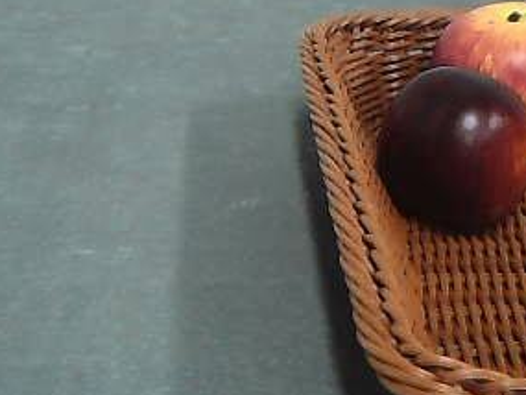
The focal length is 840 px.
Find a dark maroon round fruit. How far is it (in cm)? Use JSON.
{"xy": [454, 157], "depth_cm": 32.6}
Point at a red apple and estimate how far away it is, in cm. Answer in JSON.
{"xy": [525, 45], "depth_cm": 36.1}
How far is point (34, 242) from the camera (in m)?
0.375
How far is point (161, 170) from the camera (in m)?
0.430
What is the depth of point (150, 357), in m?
0.309
